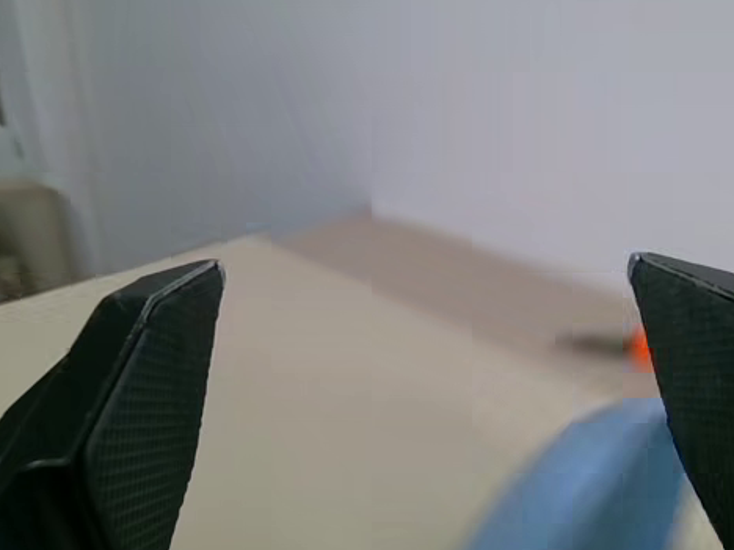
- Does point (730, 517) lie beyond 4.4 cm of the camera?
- Yes
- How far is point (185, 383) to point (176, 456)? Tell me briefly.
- The Euclidean distance from point (185, 383) to point (176, 456) measures 1.0 cm.
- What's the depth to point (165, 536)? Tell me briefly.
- In camera coordinates, point (165, 536) has a depth of 7.6 cm.
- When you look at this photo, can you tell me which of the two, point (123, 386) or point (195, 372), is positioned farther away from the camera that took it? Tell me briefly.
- As for point (123, 386) and point (195, 372), the farther away is point (195, 372).
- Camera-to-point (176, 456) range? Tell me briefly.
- The distance from the camera to point (176, 456) is 8.1 cm.
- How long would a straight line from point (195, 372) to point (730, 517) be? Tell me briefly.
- The Euclidean distance from point (195, 372) to point (730, 517) measures 7.1 cm.
